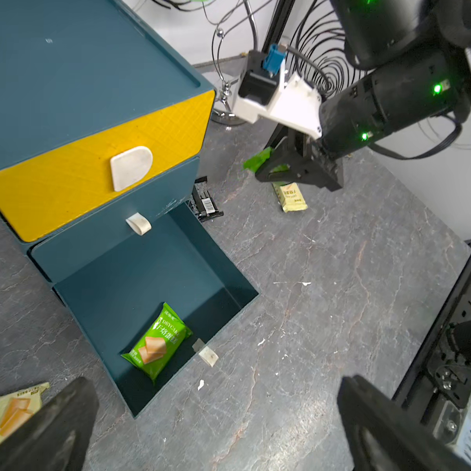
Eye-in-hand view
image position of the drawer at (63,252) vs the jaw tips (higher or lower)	higher
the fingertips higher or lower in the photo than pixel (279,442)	higher
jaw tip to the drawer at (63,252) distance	19.7cm
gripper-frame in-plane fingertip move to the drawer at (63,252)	13.5cm left, 2.7cm down
